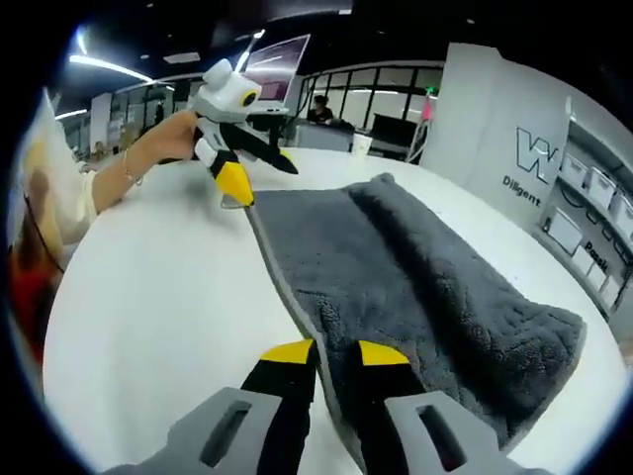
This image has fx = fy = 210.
pixel (473, 338) camera distance - 106 mm
pixel (367, 87) camera range - 3434 mm
deeper object, pixel (320, 271) vs pixel (271, 216) - pixel (271, 216)
